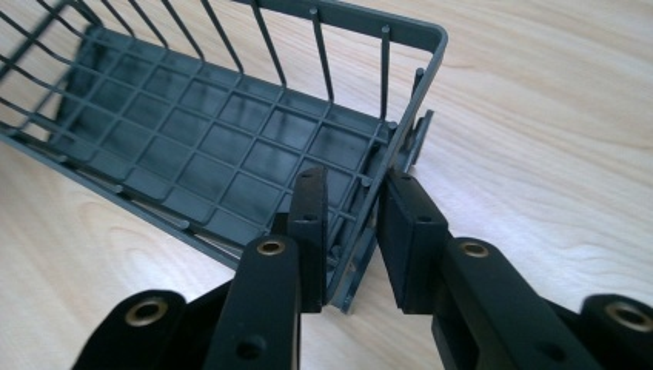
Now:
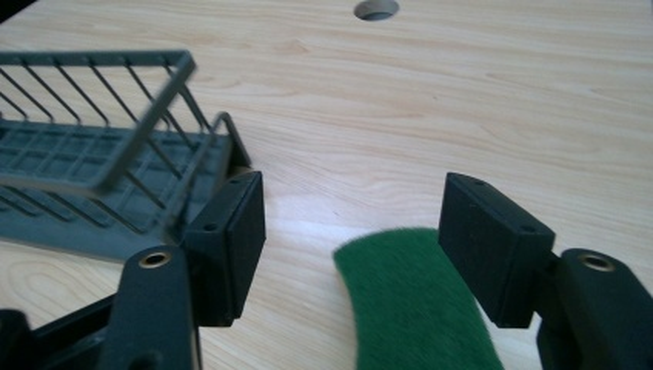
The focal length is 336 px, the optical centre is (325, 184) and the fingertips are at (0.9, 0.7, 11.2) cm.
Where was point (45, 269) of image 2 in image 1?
[144, 245]
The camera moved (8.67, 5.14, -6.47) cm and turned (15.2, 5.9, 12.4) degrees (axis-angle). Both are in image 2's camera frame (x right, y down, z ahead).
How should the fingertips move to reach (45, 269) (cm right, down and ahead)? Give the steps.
In image 1: (144, 245)
Lens distortion: small
With the camera's turn undone = (144, 245) rotated by (-15.2, -5.9, -12.4) degrees = (104, 402)
Disparity in y = 402 - 269 = 133 px
Pixels from centre = 402 - 184 = 218 px
Depth = (focal length * move down - pixels from centre * move ahead) / disparity = (336 * 5.14 - 218 * (-6.47)) / 133 = (1727.04 - (-1410.46)) / 133 = 3137.5 / 133 = 23.6 cm
Right of the camera: about -19.9 cm
Down from the camera: about 6.0 cm
Offset = (right, down, depth) - fingertips = (-19.9, 6.0, 23.6) - (0.9, 0.7, 11.2) = (-20.8, 5.3, 12.4) cm
Between the fingers? no
